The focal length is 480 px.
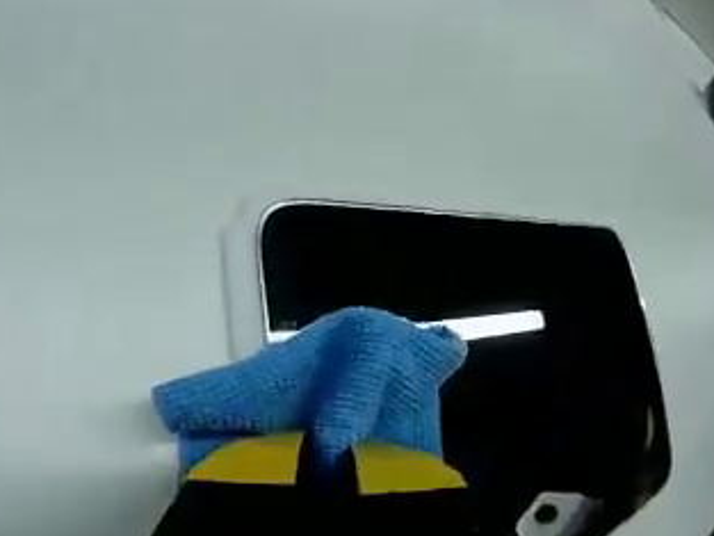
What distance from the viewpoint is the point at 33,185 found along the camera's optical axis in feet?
0.40

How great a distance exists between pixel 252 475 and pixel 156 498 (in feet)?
0.13

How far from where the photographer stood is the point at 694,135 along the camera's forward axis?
0.52 metres

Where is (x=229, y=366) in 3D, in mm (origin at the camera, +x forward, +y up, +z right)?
(122, -26, -33)

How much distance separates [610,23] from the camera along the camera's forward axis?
0.49 metres

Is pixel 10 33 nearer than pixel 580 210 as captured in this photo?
Yes

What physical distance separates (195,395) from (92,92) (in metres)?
0.11

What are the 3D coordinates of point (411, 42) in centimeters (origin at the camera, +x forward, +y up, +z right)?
(23.9, 12.0, 3.1)

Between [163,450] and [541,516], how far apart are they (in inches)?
5.97

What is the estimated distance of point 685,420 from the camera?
0.869ft

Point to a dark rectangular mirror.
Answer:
(525, 354)

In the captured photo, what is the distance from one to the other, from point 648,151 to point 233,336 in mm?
406

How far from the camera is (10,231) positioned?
0.371ft

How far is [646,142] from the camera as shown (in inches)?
15.02

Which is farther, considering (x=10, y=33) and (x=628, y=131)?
(x=628, y=131)

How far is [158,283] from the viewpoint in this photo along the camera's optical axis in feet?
0.43

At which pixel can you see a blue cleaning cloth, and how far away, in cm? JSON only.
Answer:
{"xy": [315, 384], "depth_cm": 12.3}

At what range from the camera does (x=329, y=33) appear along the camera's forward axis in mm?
209

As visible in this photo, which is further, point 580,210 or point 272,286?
point 580,210
